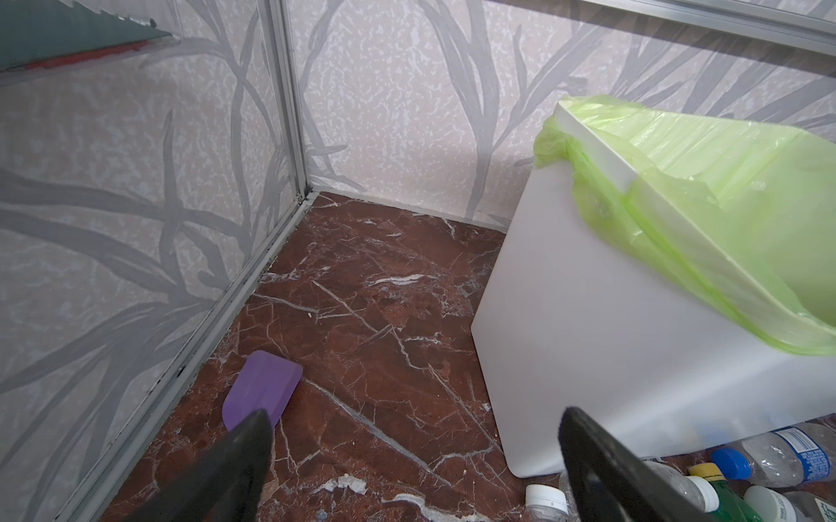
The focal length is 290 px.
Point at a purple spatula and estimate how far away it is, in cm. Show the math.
Pixel: (265, 383)
Endpoints: (234, 382), (284, 407)
Apparent size = √((284 - 234)² + (407 - 382)²) = 56 px
Physical size ≈ 6.8 cm
Depth = focal length × physical size / apparent size = 290 × 6.8 / 56 = 35.2 cm
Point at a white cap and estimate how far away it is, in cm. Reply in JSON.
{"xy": [541, 495], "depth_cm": 30.0}
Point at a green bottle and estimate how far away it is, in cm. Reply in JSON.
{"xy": [733, 503], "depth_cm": 32.8}
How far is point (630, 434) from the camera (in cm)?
20.8
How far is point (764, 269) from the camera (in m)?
0.13
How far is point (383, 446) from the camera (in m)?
0.34
